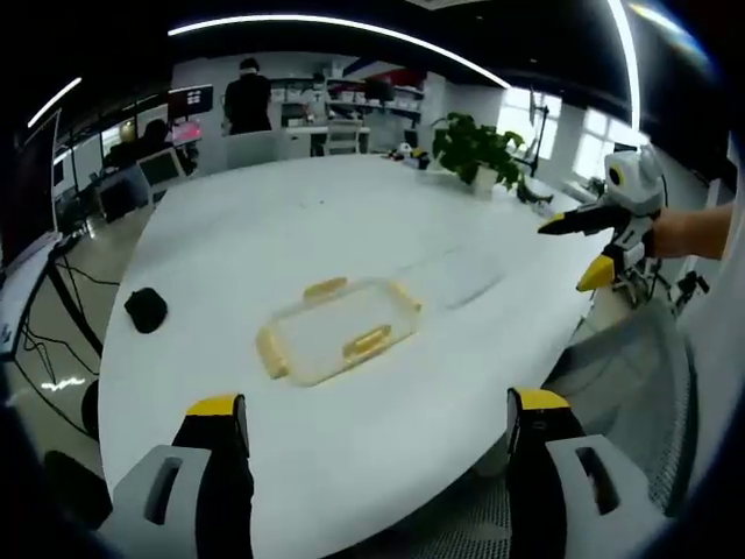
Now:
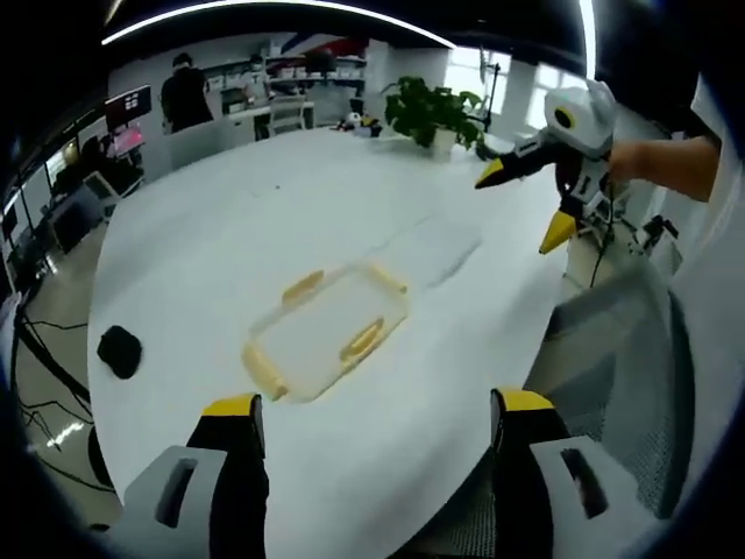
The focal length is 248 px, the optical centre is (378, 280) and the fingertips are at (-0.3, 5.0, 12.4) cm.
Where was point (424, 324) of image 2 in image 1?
[431, 340]
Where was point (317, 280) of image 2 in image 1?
[339, 285]
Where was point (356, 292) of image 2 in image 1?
[372, 303]
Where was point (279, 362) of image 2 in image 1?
[288, 348]
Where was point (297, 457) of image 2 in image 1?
[291, 435]
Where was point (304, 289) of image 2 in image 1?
[325, 291]
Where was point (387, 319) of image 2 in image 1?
[394, 329]
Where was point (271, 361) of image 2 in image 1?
[282, 345]
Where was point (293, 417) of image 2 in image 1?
[292, 397]
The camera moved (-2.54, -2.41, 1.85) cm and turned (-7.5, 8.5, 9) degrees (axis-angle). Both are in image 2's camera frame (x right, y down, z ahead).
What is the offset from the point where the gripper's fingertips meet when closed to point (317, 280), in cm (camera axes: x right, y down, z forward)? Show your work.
Same point in image 1: (339, 285)
Lens distortion: small
Without the rotation = (339, 285) rotated by (7.5, -8.5, -9) degrees = (299, 261)
Parallax in y = 261 − 280 = -19 px
Pixels from centre = 261 − 280 = -19 px
Depth = (focal length × move down − pixels from centre × move ahead) ÷ parallax = (248 × (-2.41) − (-19) × 1.85) ÷ (-19) = (-597.68 − (-35.15)) ÷ (-19) = -562.53 ÷ (-19) = 29.6 cm
Right of the camera ≈ -7.5 cm
Down from the camera ≈ -0.1 cm
From the fingertips = (right, down, depth) − fingertips = (-7.5, -0.1, 29.6) − (-0.3, 5.0, 12.4) = (-7.2, -5.1, 17.2) cm
If I closed now, would that point be between the fingertips? no
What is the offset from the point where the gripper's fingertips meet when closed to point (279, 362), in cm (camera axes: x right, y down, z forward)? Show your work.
Same point in image 1: (288, 348)
Lens distortion: too large to triangulate
Depth by eye ≈ 23.0 cm
Right of the camera ≈ -10.2 cm
Down from the camera ≈ 8.4 cm
From the fingertips = (right, down, depth) − fingertips = (-10.2, 8.4, 23.0) − (-0.3, 5.0, 12.4) = (-9.9, 3.4, 10.6) cm
If I closed now, would that point be between the fingertips? no
